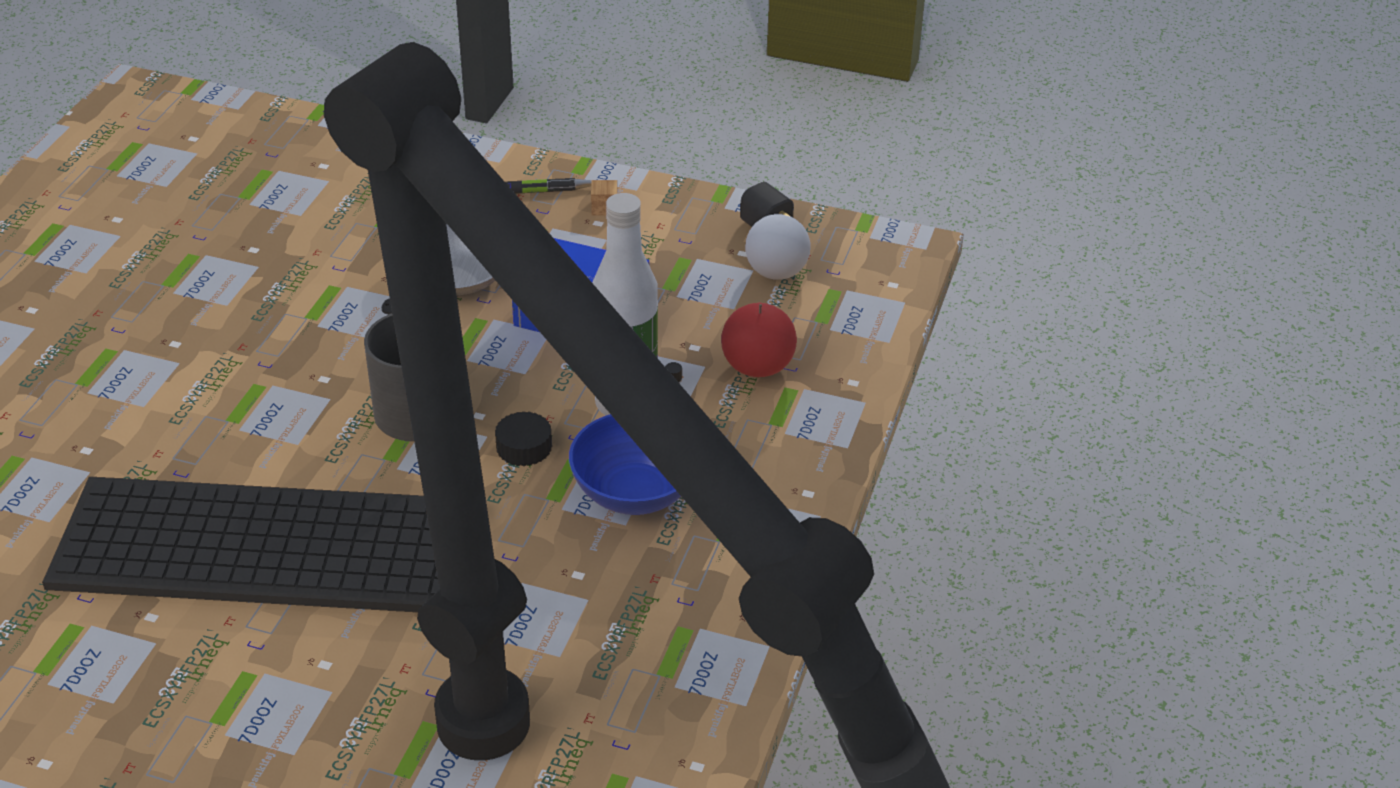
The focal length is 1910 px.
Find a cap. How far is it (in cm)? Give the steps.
Pixel: (523, 438)
Edge pixels: (495, 438), (551, 438)
Span in the image = 551 − 495 = 56 px
True span ≈ 5.1 cm
Distance from the camera = focal length × true span ÷ span in the image = 1910 × 5.1 ÷ 56 = 173.9 cm
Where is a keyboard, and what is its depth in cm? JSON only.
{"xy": [247, 545], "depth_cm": 165.4}
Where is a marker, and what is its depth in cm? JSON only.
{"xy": [548, 185], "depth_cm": 207.1}
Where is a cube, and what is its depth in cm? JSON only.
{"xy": [601, 195], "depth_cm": 203.2}
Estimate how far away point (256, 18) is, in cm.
357.6
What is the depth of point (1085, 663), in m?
2.424
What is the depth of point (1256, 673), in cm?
241.5
